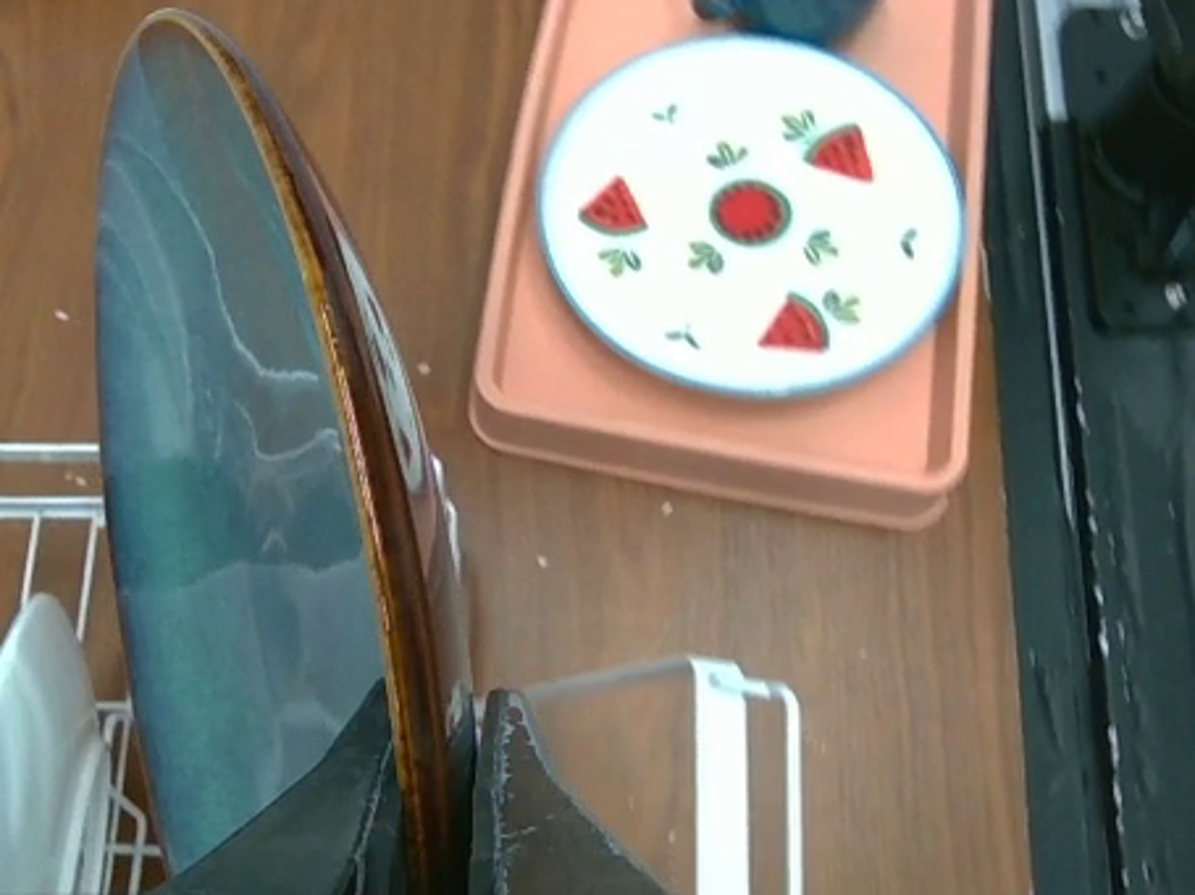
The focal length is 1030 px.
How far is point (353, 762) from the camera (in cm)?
11.0
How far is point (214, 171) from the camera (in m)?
0.172
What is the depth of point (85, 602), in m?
0.482
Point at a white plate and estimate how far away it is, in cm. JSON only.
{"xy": [752, 216], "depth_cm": 50.9}
